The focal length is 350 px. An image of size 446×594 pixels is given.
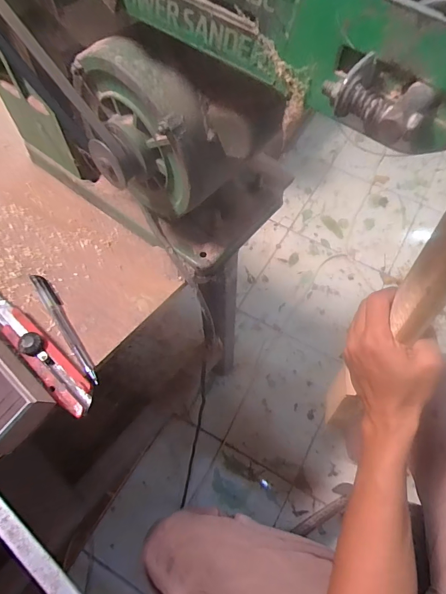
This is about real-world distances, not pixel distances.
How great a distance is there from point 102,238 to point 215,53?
0.839 feet

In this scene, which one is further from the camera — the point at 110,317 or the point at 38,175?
the point at 38,175

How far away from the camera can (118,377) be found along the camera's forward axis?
3.479 ft

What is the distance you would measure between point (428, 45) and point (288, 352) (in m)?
0.998

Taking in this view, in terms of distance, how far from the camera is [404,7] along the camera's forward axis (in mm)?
153

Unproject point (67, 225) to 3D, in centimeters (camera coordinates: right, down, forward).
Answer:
(-18.4, -8.2, 43.5)

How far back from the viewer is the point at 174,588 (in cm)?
40.9

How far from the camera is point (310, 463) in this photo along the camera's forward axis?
934 millimetres

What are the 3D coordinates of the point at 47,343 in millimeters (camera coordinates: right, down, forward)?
(-171, 47, 347)

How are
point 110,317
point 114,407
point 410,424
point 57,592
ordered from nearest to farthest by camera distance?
point 57,592
point 410,424
point 110,317
point 114,407

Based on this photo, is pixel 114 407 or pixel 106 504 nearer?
pixel 106 504

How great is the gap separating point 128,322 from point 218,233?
13.8 cm

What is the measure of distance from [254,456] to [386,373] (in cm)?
72.9

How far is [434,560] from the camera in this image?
402 mm

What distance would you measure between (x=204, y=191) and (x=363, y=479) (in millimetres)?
317

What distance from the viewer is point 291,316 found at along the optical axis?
1.175 m

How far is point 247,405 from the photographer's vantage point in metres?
1.019

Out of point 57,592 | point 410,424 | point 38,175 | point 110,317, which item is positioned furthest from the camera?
point 38,175

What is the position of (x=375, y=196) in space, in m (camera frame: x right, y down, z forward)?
(0.616, -0.399, 1.442)

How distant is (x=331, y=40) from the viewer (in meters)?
0.179

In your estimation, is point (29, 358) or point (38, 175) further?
point (38, 175)

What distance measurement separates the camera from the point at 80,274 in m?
0.400

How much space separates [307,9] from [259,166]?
0.311m
